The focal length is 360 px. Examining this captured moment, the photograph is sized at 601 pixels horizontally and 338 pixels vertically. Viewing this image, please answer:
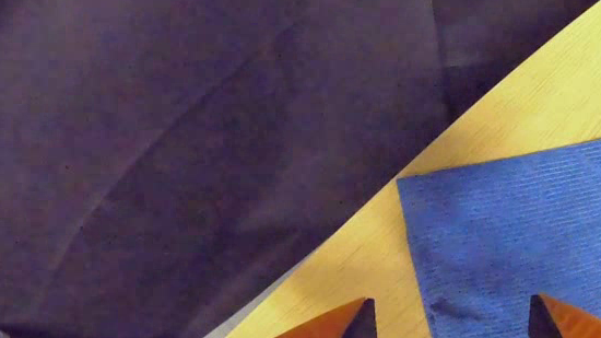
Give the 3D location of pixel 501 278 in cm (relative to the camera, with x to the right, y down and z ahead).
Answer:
(11.8, 7.8, 17.8)

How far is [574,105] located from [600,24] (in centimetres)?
12.8

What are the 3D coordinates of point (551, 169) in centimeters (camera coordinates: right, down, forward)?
(16.5, -0.1, 18.8)

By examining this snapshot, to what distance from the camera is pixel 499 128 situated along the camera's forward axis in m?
0.21

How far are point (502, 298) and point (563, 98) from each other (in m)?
0.17

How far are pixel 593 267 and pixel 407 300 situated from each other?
4.93 inches

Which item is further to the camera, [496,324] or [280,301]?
[280,301]

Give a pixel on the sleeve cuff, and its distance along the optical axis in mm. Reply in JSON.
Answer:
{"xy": [461, 305], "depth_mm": 180}

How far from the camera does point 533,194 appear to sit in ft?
0.62

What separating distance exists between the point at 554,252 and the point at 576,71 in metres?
0.17

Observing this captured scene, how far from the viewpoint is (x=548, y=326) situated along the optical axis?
0.09m

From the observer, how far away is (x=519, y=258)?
0.18 metres

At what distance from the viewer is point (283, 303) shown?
228mm

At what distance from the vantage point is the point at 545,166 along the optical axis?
191 mm

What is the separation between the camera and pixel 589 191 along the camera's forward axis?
0.562 ft

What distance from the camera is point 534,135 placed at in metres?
0.20
